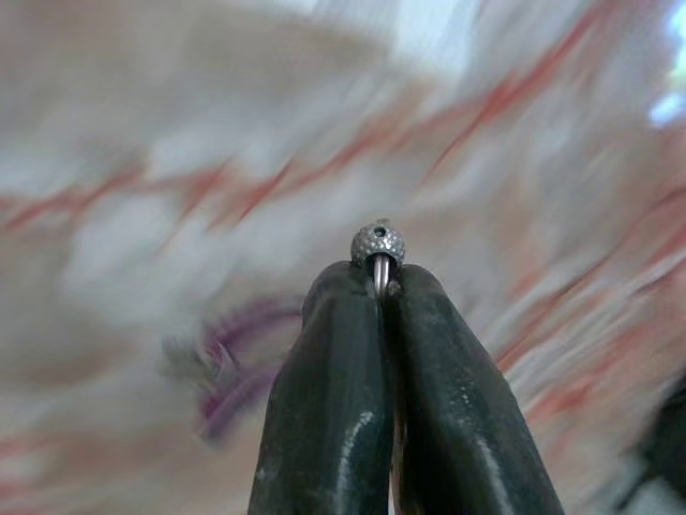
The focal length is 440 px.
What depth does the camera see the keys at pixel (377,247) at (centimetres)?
9.3

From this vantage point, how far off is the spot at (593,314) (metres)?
0.304

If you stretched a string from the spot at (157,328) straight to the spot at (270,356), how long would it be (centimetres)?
5.0

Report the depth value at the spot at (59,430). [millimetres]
169

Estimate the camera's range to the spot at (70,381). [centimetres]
16.0

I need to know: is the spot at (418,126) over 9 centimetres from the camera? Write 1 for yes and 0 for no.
1

